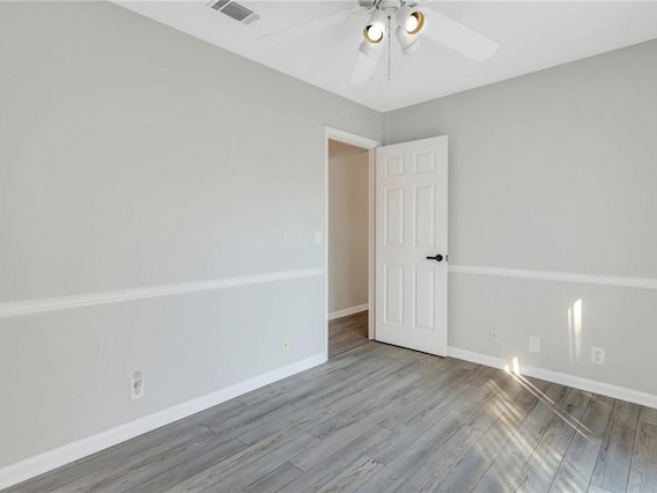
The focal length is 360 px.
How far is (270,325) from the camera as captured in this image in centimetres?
290

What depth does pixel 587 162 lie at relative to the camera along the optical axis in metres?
2.74

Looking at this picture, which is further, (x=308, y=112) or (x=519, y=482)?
(x=308, y=112)

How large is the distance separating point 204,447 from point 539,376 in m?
2.66

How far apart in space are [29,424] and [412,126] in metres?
3.76

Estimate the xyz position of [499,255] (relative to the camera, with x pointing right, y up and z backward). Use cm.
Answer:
(152, -8, -320)

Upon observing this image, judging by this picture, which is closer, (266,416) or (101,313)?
(101,313)

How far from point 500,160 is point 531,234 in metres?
0.70

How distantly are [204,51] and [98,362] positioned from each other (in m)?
2.08

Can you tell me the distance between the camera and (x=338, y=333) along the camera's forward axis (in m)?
4.28

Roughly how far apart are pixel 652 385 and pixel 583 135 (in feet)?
6.11

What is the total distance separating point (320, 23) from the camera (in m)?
1.83

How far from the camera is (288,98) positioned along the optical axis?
299cm

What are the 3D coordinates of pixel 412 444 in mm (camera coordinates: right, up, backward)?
(488, -1156, -2089)

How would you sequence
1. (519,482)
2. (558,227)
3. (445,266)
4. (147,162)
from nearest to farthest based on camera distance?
(519,482), (147,162), (558,227), (445,266)

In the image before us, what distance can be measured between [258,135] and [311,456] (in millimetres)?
2210

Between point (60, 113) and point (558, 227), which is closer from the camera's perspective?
point (60, 113)

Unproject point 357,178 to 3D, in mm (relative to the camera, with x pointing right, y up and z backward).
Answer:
(447, 1029, -5434)

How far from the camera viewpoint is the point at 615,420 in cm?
235

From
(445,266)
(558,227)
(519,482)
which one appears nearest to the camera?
(519,482)

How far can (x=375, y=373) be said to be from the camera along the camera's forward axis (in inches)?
123

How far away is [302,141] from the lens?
10.2 feet

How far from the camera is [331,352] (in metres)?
3.63
